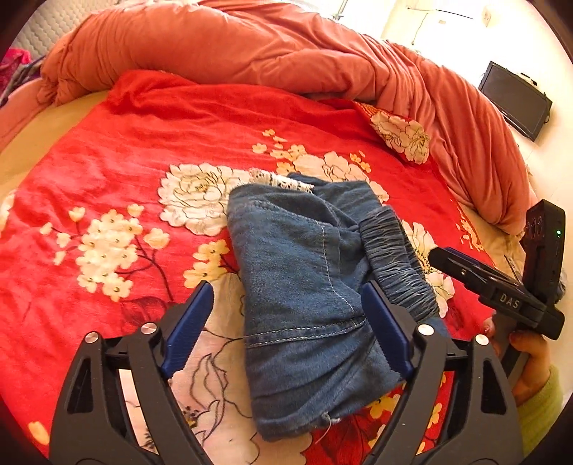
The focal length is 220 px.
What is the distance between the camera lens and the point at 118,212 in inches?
6.50

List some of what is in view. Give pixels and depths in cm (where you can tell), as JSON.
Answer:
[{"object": "black screen", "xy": [516, 100]}, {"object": "blue denim pants", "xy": [301, 271], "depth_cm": 13.0}, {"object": "red flowered blanket", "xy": [107, 178], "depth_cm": 17.8}, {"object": "bunched salmon duvet", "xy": [286, 47], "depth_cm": 37.2}]

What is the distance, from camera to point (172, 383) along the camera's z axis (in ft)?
0.314

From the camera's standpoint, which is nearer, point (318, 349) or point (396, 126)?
point (318, 349)

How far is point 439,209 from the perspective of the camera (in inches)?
13.56

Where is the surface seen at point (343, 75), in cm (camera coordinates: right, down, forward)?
(12.5, -33.2, 38.2)

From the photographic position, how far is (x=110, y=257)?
0.138 metres

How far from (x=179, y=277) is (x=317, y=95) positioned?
0.481 meters

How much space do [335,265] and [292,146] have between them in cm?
24.1

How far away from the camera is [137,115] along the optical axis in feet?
0.919

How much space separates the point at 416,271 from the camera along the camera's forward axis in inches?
5.62

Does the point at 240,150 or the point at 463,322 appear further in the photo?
the point at 240,150

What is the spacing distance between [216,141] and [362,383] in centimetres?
31.9

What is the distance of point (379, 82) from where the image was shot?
0.403 m

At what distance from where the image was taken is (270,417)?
76 mm

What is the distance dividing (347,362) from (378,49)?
665 mm

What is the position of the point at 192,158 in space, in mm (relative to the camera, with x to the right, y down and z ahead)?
(-116, -87, 248)

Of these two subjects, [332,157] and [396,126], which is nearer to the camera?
[332,157]
